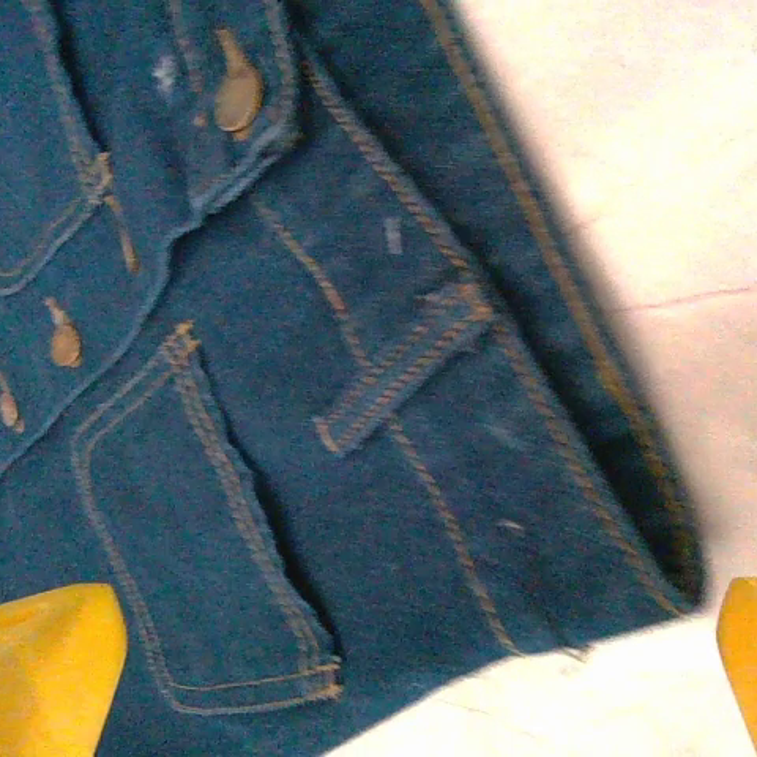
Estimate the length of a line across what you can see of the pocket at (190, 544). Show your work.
Real size ≈ 12.9 cm
Endpoints: (120, 388), (265, 709)
Size in pixels = √((265 − 120)² + (709 − 388)²) = 352 px
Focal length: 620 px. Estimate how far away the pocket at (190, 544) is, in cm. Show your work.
Depth = focal length × real size / size in pixels = 620 × 12.9 / 352 = 22.7 cm
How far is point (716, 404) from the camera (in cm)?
11.9
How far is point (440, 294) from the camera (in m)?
0.14
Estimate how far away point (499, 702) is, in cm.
16.6
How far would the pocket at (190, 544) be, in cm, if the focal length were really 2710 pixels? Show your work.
Depth = focal length × real size / size in pixels = 2710 × 12.9 / 352 = 99.3 cm
